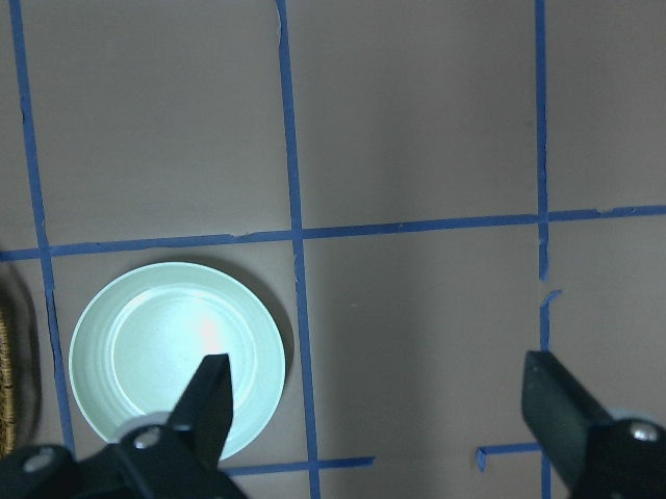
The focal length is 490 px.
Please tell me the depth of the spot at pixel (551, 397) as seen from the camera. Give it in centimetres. 12.7
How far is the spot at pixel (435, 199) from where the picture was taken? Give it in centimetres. 46.2
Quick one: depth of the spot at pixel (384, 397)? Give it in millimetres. 482
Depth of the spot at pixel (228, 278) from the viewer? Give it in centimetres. 43.9
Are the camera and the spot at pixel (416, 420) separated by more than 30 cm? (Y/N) Y
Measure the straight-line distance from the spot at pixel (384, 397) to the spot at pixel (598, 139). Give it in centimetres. 32.4
